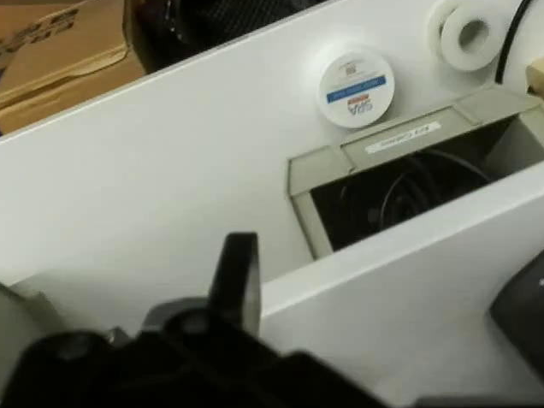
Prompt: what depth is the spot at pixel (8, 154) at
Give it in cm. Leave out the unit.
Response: 50.7

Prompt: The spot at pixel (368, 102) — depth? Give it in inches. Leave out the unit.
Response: 20.3

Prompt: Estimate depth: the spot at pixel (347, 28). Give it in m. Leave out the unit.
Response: 0.497

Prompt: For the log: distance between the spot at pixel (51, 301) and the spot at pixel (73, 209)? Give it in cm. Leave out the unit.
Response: 9.1

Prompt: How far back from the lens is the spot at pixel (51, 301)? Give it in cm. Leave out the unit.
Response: 56.2

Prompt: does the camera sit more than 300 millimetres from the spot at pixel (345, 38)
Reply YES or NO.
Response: YES

